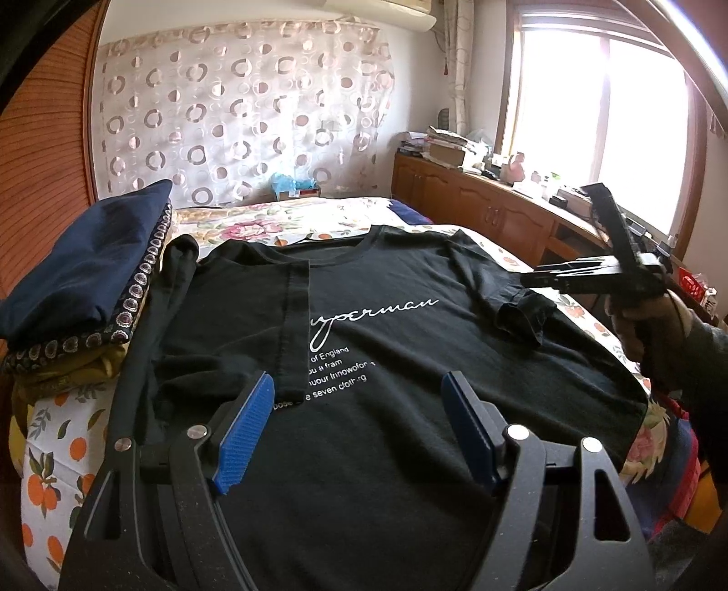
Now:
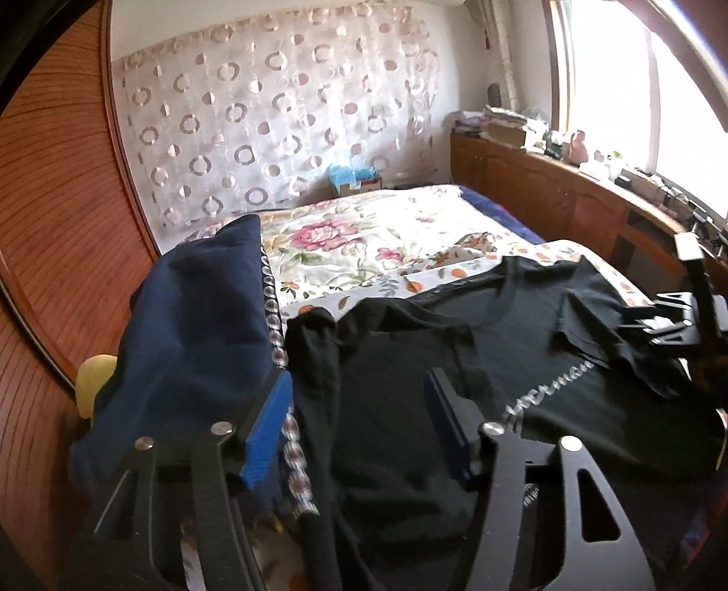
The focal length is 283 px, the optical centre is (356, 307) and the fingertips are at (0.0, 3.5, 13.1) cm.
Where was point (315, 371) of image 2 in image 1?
[171, 273]
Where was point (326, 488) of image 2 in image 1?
[149, 347]
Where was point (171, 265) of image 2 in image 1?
[102, 207]
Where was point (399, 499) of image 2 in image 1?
[193, 359]
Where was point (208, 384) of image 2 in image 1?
[97, 262]
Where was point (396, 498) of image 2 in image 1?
[191, 358]
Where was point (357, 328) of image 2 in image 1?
[216, 256]
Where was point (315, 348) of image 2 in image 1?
[176, 260]
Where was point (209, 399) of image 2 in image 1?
[95, 267]
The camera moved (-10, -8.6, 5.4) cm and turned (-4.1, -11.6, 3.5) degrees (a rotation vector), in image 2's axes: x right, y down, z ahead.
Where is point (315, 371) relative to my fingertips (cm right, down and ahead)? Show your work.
In image 1: (171, 273)
Lens distortion: noticeable, but triangulation still works here
Corrected for the turn = (171, 273) rotated by (4.1, 11.6, -3.5) degrees = (241, 265)
Shift in y = 265 − 371 = -106 px
Pixels from centre = 265 − 307 = -42 px
Depth = (focal length × move down − pixels from centre × move ahead) / shift = (283 × (-8.6) − (-42) × 5.4) / (-106) = (-2433.8 − (-226.8)) / (-106) = -2207 / (-106) = 20.8 cm
Right of the camera = (x − centre x) × depth / focal length = (315 − 356) × 20.8 / 283 = -3.0 cm
Down from the camera = (y − centre y) × depth / focal length = (371 − 307) × 20.8 / 283 = 4.7 cm
Offset = (right, down, depth) − fingertips = (-3.0, 4.7, 20.8) − (0.0, 3.5, 13.1) = (-3.0, 1.2, 7.7) cm
Between the fingers? no
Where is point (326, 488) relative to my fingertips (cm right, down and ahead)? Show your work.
In image 1: (149, 347)
Lens distortion: too large to triangulate
Depth by eye ≈ 14.8 cm
Right of the camera ≈ -1.8 cm
Down from the camera ≈ 11.1 cm
Offset = (right, down, depth) − fingertips = (-1.8, 11.1, 14.8) − (0.0, 3.5, 13.1) = (-1.8, 7.6, 1.7) cm
Between the fingers? no
